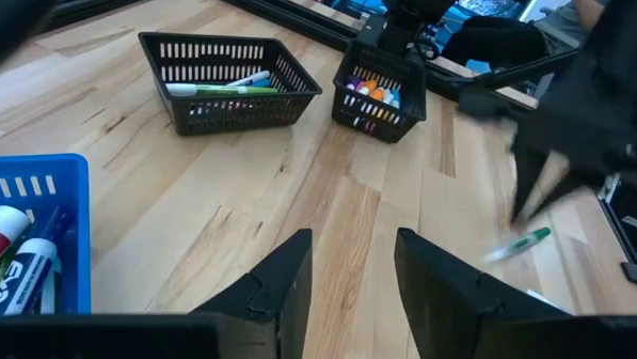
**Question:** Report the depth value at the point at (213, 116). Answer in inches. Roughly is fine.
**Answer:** I'd say 13 inches.

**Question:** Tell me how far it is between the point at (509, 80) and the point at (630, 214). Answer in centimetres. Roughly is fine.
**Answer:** I'd say 33 centimetres.

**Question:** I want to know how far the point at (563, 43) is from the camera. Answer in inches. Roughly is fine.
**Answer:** About 67 inches from the camera.

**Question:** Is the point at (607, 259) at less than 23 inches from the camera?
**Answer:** Yes.

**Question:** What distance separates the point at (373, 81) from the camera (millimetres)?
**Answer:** The depth is 501 millimetres.

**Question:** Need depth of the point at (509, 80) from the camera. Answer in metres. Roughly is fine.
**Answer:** 0.54 metres, roughly.

